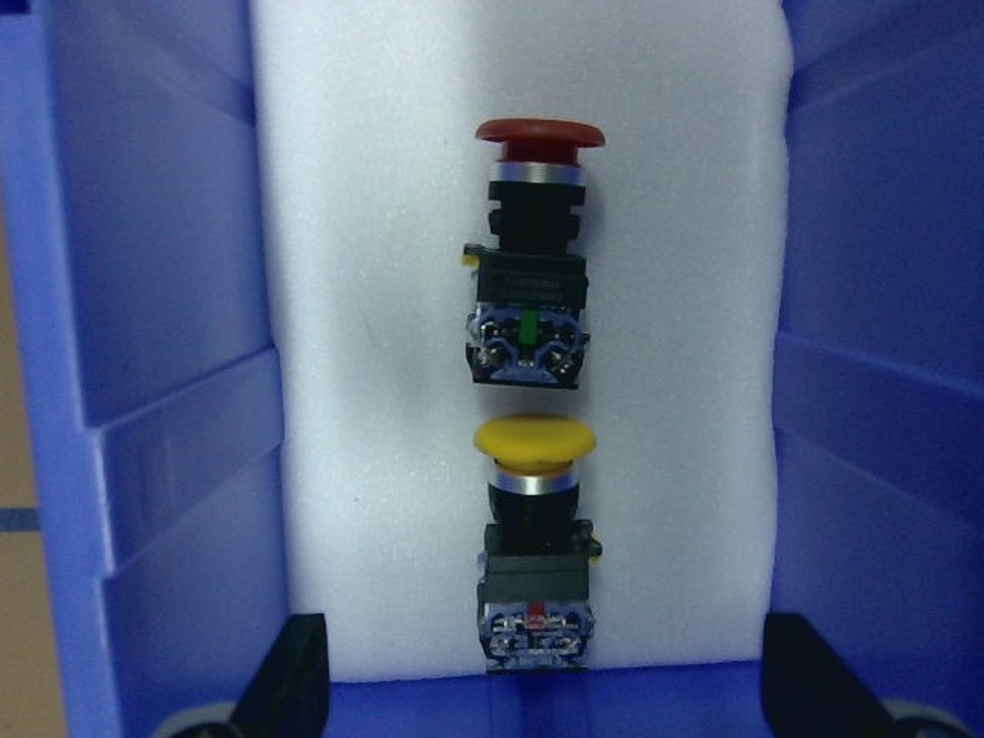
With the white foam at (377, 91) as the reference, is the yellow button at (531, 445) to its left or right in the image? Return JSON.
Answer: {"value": "right"}
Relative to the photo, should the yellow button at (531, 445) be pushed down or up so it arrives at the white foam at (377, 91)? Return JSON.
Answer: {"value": "up"}
